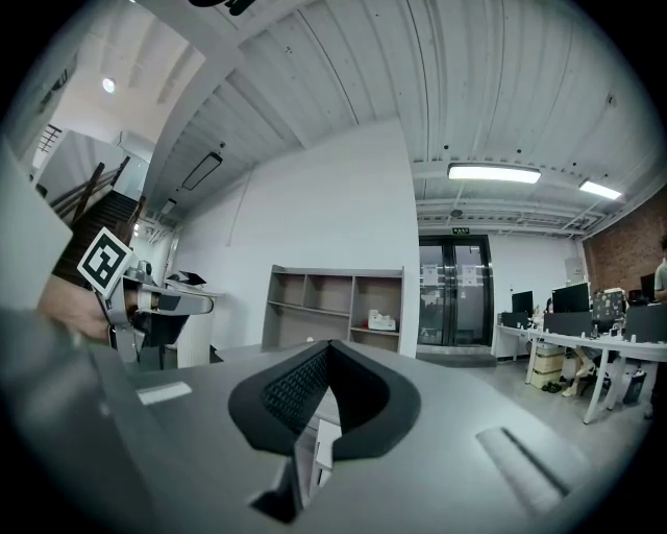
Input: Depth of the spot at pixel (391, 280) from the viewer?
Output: 0.865 m
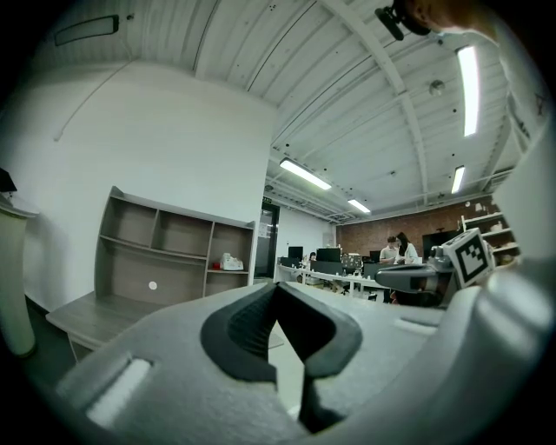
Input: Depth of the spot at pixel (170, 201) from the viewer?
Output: 0.675 m
